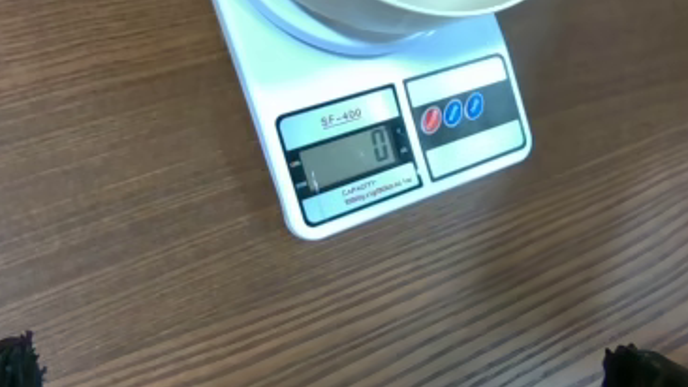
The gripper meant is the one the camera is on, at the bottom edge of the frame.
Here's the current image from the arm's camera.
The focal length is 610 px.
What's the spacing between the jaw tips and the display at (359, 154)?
212 millimetres
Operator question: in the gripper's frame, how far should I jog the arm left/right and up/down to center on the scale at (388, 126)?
right 26 millimetres / down 49 millimetres
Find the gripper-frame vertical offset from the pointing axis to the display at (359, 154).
down 59 millimetres
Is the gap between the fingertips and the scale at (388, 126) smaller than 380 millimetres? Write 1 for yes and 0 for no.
1
